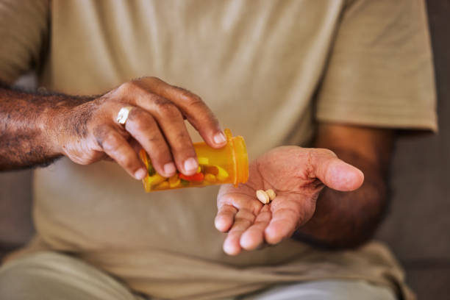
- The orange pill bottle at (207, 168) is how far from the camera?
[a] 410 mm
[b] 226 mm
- a
